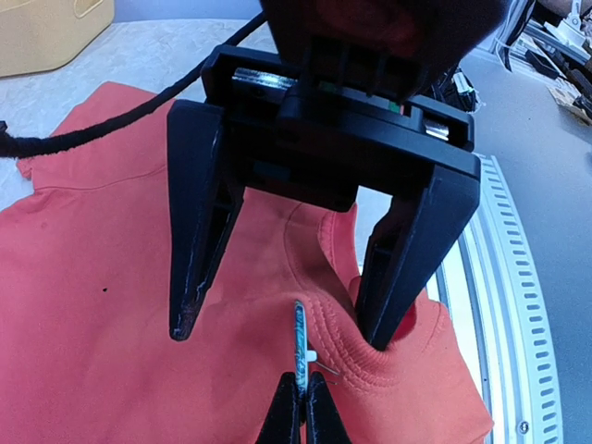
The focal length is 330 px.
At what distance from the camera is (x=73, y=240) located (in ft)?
0.693

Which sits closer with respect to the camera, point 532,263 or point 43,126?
point 532,263

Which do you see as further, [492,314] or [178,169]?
[492,314]

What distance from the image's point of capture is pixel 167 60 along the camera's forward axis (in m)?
0.356

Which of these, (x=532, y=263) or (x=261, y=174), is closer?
(x=261, y=174)

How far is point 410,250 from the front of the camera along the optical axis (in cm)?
10.1

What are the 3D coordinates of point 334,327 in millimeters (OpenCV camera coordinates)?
(14, 40, 121)

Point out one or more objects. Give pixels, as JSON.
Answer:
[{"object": "brooch", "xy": [299, 333]}]

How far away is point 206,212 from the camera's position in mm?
108

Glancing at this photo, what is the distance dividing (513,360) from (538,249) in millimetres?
124

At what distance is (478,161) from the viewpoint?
96 millimetres

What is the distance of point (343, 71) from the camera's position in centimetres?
6.4

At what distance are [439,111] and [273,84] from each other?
0.193 ft

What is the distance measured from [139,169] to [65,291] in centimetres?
11.7

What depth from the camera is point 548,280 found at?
0.803 ft

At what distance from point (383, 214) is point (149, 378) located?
21.3cm

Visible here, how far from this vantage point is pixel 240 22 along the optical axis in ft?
1.412

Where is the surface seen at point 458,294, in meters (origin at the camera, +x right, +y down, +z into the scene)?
(0.126, 0.056, 0.231)
